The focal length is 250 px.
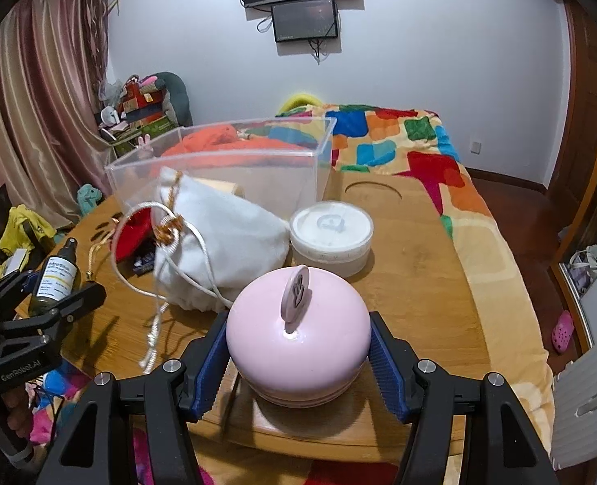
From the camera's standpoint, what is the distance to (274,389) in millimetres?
80

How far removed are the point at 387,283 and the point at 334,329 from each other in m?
0.10

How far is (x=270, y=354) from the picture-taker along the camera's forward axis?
0.08 meters

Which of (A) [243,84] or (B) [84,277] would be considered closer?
(B) [84,277]

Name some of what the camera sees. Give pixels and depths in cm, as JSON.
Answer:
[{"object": "round pink container", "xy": [297, 339], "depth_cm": 8.4}, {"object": "white drawstring pouch", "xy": [224, 240], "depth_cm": 14.1}, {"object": "colourful blanket", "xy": [416, 147], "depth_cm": 61.4}, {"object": "white round tub", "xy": [332, 236], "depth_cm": 17.8}]

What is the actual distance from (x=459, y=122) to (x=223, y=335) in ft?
6.42

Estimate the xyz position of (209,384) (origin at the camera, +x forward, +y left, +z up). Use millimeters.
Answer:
(70, 30, -47)

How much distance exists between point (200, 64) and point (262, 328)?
1.99m

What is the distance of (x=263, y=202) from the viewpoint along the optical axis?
0.736 ft

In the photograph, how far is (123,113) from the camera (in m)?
1.38

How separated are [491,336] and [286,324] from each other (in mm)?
310

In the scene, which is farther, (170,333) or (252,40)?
(252,40)

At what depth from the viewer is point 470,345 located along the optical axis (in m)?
0.13

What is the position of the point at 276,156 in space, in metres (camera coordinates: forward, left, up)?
(0.192, 0.017, 0.068)

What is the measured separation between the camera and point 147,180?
0.767ft

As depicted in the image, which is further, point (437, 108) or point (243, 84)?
point (243, 84)

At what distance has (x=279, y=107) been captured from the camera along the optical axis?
5.214 ft

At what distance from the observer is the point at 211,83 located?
1.50 meters
